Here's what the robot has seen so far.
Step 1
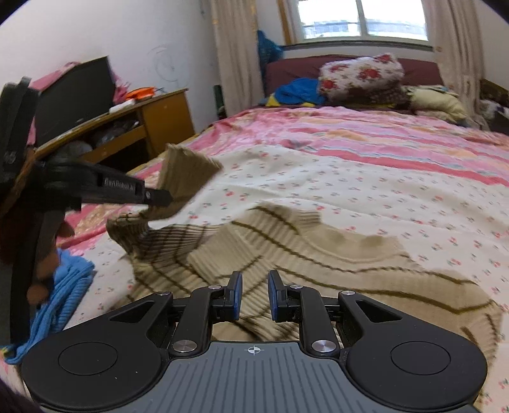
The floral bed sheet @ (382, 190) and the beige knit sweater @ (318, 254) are 20.5 centimetres apart.
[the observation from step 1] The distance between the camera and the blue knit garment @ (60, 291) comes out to 24.9 centimetres.
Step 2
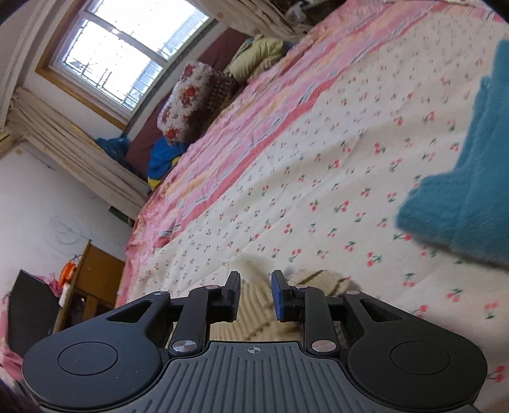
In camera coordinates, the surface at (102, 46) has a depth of 153.2 centimetres.
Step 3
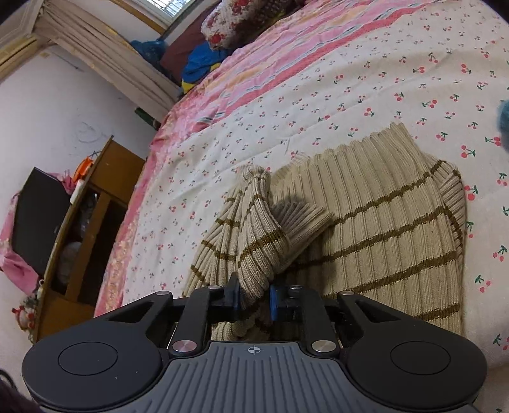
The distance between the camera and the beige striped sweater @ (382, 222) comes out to 14.4 centimetres.
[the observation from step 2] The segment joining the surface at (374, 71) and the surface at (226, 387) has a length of 48.3 centimetres.
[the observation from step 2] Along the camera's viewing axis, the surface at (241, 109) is 77.6 centimetres out.
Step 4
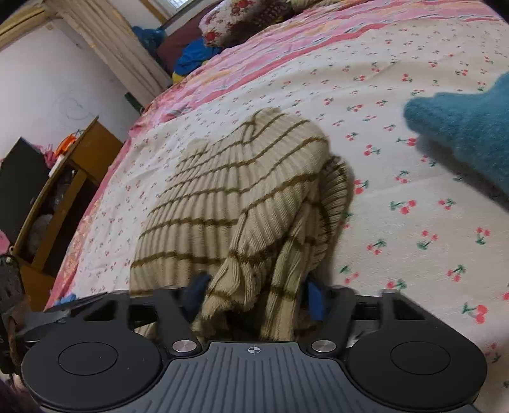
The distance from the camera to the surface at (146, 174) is 45.3 centimetres.
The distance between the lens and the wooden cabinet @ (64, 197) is 99.7 centimetres.
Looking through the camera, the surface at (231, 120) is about 38.1 centimetres away.
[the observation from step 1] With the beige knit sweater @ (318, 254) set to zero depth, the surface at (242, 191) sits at 14.8 centimetres.
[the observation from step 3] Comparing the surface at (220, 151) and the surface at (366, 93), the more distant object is the surface at (220, 151).
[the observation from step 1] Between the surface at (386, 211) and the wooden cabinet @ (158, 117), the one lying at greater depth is the wooden cabinet @ (158, 117).
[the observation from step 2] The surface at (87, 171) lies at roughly 189.3 centimetres from the camera.
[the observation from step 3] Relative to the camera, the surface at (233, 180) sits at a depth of 36.5 centimetres.
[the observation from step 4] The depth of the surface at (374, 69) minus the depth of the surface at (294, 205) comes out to 11.4 centimetres.
